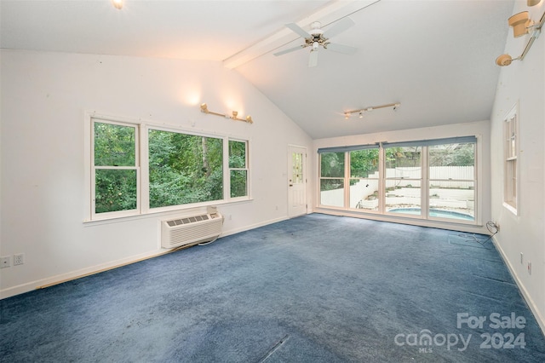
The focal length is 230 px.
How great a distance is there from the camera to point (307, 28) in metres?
3.17

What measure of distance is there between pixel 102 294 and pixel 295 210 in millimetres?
4807

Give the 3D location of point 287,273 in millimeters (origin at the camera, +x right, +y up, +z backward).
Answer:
(190, -1166, -2965)

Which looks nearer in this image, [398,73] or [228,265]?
[228,265]

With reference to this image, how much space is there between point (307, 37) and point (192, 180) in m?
2.91

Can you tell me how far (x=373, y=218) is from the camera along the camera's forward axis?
6.19m

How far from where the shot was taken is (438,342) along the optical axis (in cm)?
175

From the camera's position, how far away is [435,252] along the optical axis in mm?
3680

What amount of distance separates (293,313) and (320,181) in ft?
18.1

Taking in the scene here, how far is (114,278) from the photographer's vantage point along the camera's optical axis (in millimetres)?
2852

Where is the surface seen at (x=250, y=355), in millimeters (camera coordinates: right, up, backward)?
(-152, -1217, -1627)

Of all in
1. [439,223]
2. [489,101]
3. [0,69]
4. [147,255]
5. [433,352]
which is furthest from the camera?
[439,223]

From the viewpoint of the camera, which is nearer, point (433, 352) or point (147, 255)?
point (433, 352)

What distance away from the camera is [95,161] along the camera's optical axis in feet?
10.0

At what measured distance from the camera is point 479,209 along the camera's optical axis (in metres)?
4.78

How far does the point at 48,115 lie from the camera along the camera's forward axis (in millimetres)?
2684

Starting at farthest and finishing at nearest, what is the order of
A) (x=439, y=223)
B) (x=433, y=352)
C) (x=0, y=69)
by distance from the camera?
(x=439, y=223), (x=0, y=69), (x=433, y=352)

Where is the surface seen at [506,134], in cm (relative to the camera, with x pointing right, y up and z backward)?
(325, 66, -324)

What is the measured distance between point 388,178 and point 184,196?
4924 millimetres

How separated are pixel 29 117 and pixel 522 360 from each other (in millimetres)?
4885

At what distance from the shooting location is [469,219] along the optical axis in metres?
4.95

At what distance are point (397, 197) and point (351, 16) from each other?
437 centimetres

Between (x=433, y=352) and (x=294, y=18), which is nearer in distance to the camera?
(x=433, y=352)
